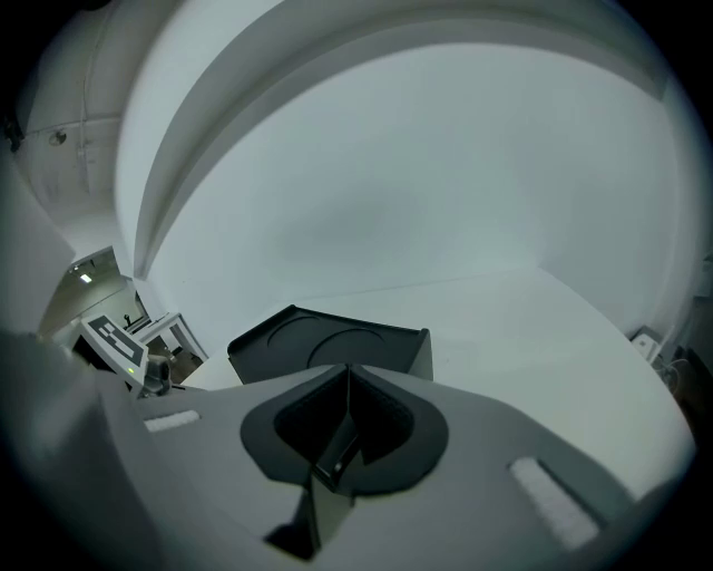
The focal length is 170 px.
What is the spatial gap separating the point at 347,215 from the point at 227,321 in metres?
0.91

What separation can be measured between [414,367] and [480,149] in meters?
0.42

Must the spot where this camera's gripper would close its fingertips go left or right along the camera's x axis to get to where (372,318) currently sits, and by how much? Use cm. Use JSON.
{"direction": "right", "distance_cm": 4.7}

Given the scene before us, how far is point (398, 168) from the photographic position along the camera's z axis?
315 millimetres

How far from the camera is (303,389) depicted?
2.83 inches

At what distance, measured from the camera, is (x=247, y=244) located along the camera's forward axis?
533 millimetres

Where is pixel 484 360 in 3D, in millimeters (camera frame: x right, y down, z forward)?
(166, 99, 170)

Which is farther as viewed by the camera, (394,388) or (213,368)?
(213,368)

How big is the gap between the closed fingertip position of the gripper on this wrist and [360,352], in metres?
0.06

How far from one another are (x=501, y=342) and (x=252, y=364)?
32.6 centimetres

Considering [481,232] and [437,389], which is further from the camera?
[481,232]

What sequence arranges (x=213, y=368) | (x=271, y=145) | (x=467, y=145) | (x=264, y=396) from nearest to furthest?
(x=264, y=396) → (x=467, y=145) → (x=213, y=368) → (x=271, y=145)

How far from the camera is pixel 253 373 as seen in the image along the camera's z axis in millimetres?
159

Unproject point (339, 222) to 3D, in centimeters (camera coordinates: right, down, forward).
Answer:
(-3.4, -14.9, 40.4)

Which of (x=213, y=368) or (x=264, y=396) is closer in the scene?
(x=264, y=396)

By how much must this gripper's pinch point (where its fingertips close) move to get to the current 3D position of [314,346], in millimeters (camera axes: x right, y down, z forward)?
(-38, 22, 81)

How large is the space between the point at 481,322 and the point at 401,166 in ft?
1.11

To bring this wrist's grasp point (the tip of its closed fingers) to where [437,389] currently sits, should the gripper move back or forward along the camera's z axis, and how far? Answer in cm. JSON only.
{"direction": "back", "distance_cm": 3.9}

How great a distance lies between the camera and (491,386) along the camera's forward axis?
13.7 cm

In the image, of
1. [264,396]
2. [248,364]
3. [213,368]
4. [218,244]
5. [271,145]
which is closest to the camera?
[264,396]

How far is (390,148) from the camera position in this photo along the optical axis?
30.1 centimetres

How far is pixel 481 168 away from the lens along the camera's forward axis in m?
0.26

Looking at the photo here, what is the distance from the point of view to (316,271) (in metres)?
0.48

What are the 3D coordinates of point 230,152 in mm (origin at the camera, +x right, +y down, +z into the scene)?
(-415, -441, 407)

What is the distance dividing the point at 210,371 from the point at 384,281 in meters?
0.48

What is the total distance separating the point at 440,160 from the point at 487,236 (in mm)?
194

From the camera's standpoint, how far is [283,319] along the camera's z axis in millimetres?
275
